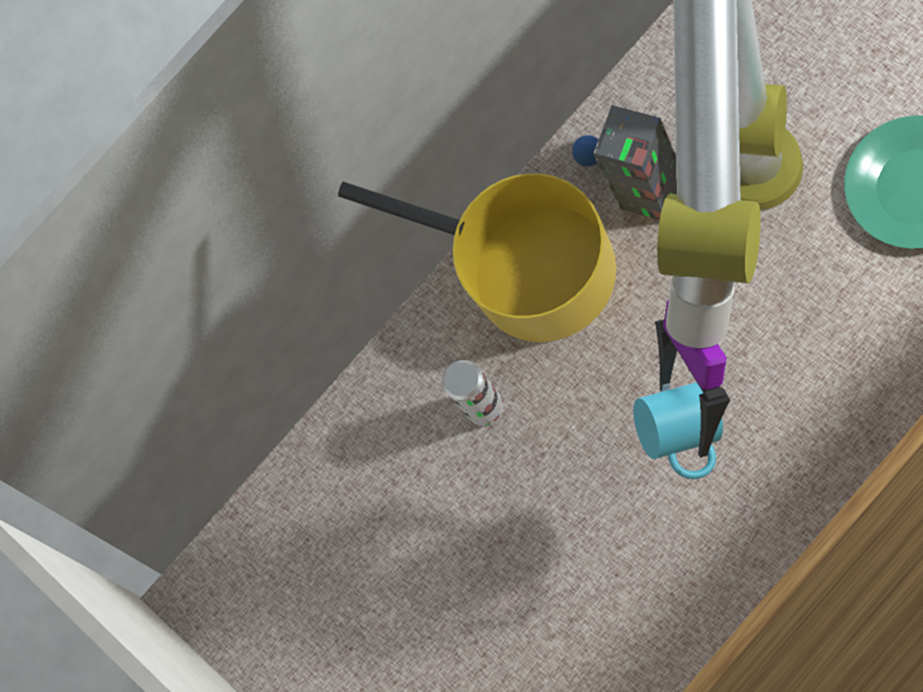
Say the depth of the mug at (673, 427). No need to be exact.
=> It's roughly 2.8 meters from the lens.
Ranking the pot at (523, 253) and pixel (436, 240) by distance from the camera, which comes out farther?
=> pixel (436, 240)
Does the can at (472, 392) lie farther from the camera than pixel (436, 254)? (Y/N)
=> N
Report the depth value at pixel (571, 319). No need to be exact.
=> Pixel (571, 319) sits about 3.1 meters away.
Please tell me the depth of the ball at (585, 150) as seen from the camera. No need to be exact.
=> Approximately 3.2 meters.
Range to pixel (580, 376)? No need to be exact.
=> Its depth is about 3.2 meters.
What's the camera depth reading for pixel (641, 210)? No need to be exact.
=> 3.2 meters.
Guess how far pixel (614, 192) is from the lens. No need to be exact.
=> Somewhere near 3.2 meters.
